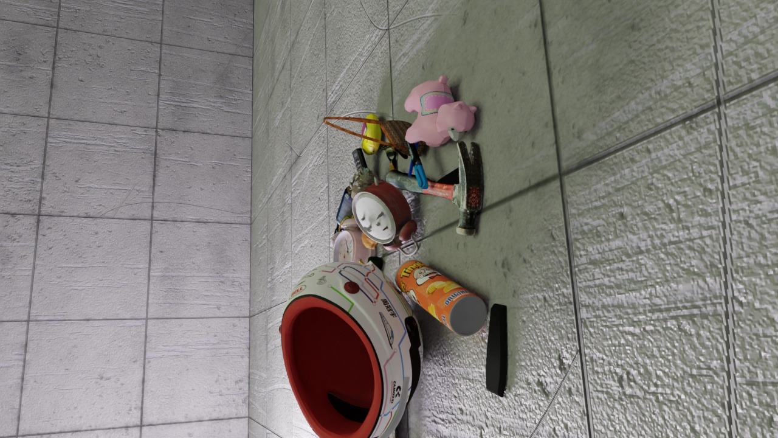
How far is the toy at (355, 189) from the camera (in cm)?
117.5
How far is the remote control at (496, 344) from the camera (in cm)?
77.8
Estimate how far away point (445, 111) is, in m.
0.882
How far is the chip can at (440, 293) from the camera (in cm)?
89.8
